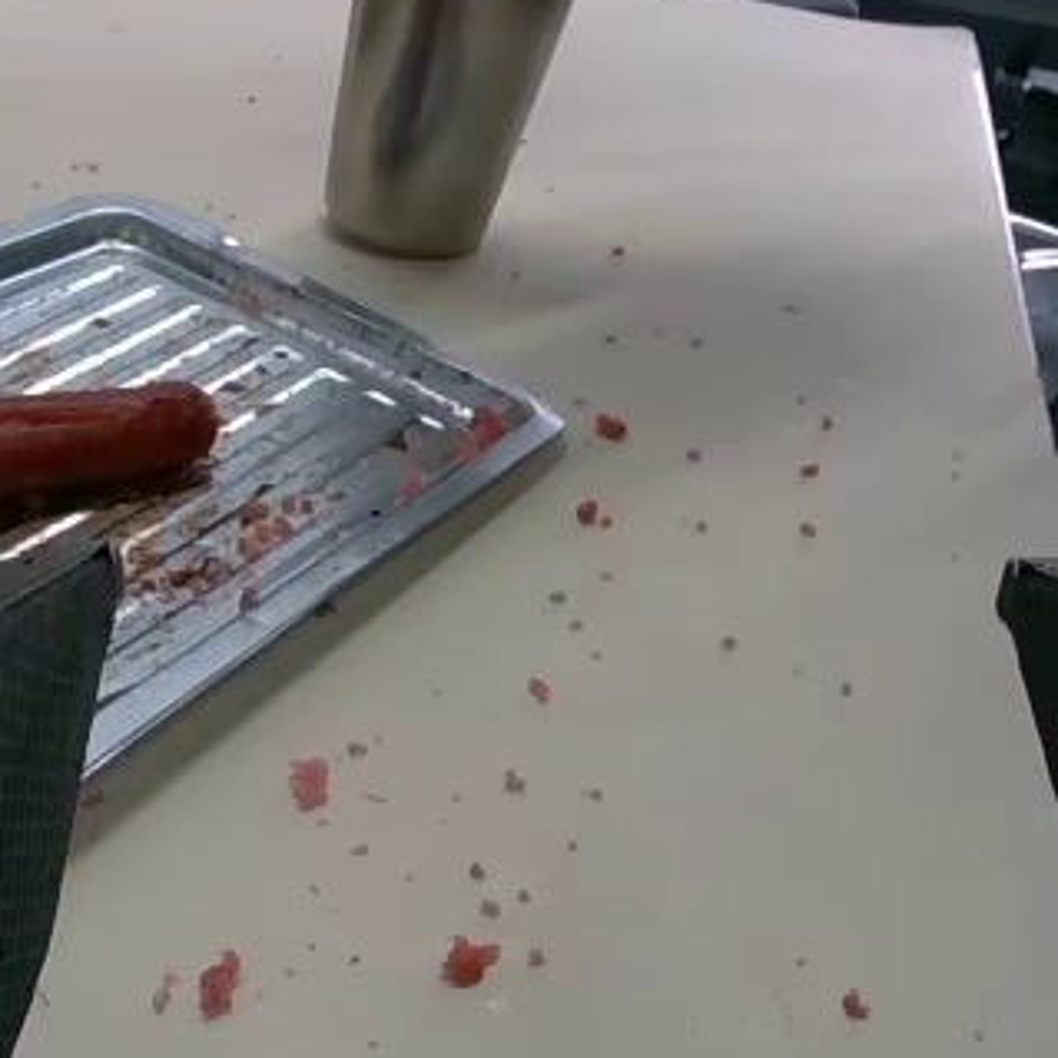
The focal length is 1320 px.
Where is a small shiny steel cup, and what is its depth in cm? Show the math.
Pixel: (456, 21)
Endpoints: (345, 58), (539, 85)
Apparent size = sqrt((539 - 345)^2 + (85 - 58)^2) = 196 px
Actual size: about 5.4 cm
Distance from the camera = focal length * actual size / apparent size = 1320 * 5.4 / 196 = 36.4 cm
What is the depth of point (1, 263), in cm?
31.0
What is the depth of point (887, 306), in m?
0.392
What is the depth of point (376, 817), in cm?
19.2
